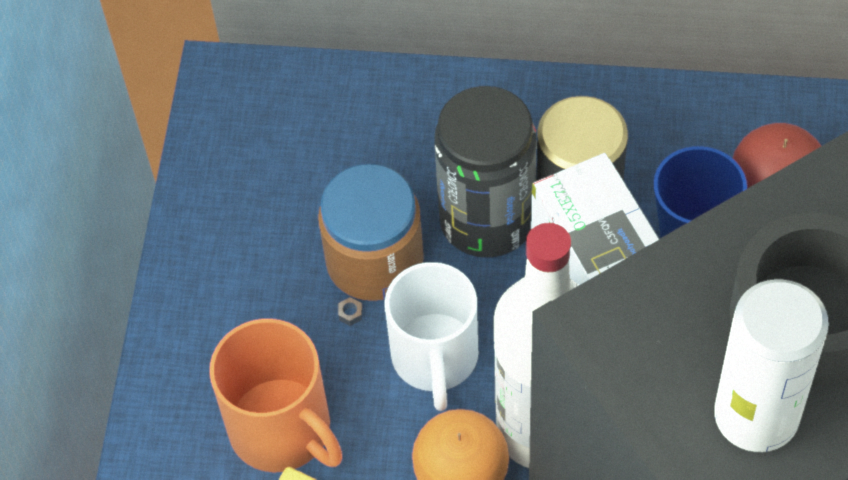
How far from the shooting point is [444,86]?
5.665 feet

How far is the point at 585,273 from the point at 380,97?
37.0cm

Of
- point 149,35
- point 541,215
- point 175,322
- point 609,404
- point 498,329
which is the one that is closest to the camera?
point 609,404

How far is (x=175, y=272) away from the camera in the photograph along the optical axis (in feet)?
5.382

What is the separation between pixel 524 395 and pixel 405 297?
18.0 cm

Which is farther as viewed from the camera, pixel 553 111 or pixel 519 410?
pixel 553 111

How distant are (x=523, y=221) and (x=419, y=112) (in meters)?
0.172

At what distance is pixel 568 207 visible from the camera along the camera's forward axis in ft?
4.779

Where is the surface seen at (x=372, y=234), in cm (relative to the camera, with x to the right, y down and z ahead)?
(-4.2, -0.4, 154.0)

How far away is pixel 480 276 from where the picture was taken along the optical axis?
1.626 meters

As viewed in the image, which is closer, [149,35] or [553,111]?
[553,111]

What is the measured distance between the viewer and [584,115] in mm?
1573

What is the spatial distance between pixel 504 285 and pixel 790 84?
0.329 meters

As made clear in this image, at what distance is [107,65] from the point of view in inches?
70.36

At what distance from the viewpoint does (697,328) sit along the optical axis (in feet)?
4.056

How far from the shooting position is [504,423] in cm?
149.7

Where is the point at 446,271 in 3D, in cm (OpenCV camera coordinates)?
(1.8, 2.5, 153.7)
